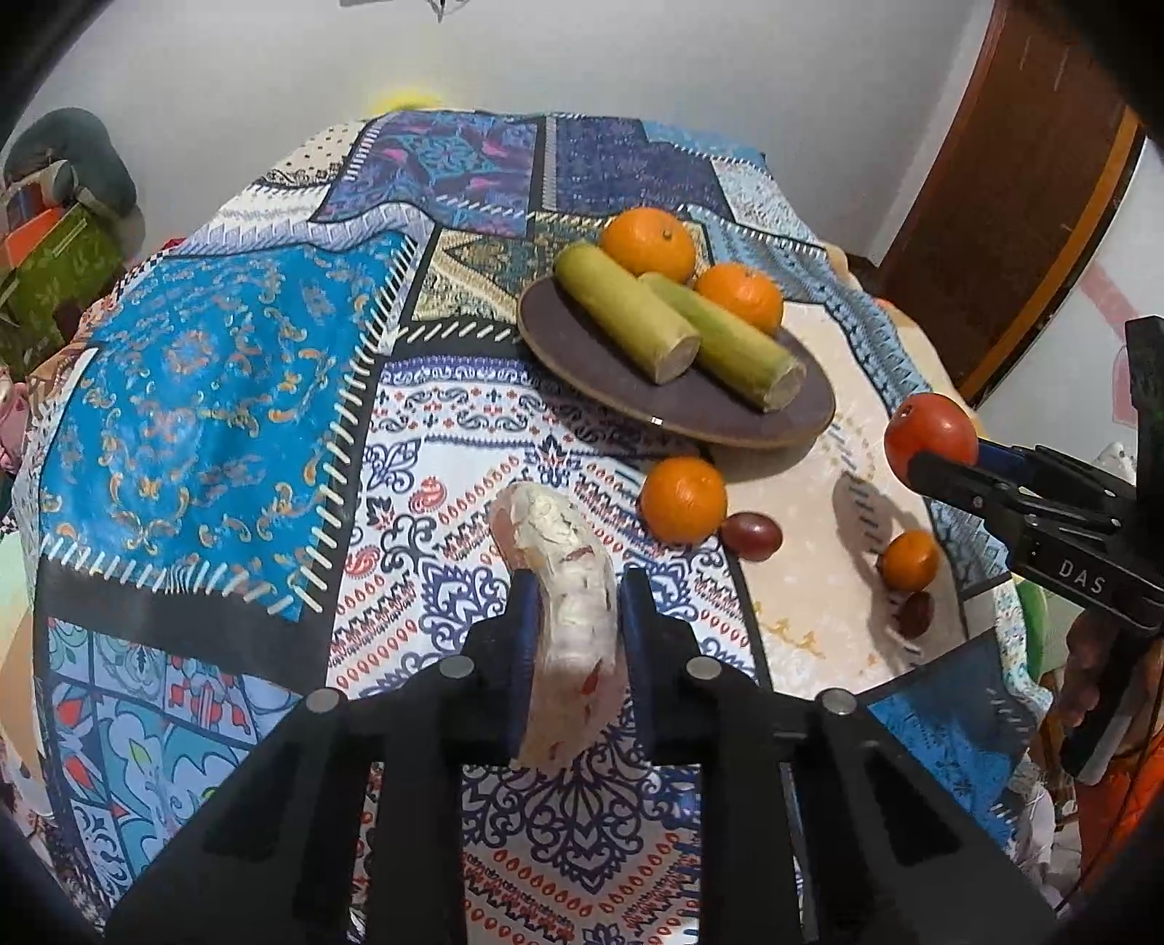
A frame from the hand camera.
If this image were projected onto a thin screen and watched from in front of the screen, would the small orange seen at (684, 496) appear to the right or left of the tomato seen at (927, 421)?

left

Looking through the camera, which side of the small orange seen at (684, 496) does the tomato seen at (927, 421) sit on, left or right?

right

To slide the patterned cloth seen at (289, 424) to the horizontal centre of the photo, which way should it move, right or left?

right

